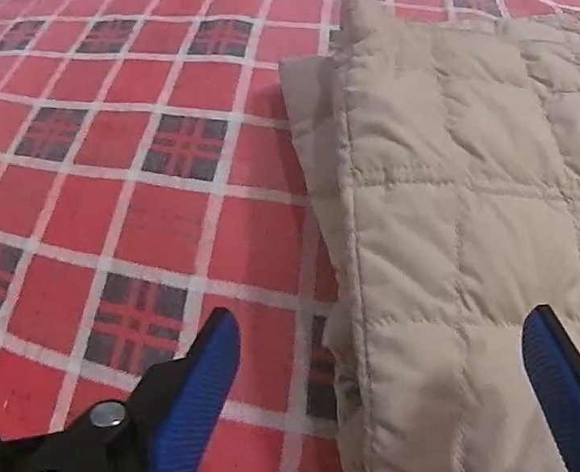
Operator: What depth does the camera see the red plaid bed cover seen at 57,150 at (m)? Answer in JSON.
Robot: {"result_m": 0.260}
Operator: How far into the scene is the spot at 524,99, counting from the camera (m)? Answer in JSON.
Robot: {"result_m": 0.204}
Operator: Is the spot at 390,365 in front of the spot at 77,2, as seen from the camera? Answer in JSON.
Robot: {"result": true}
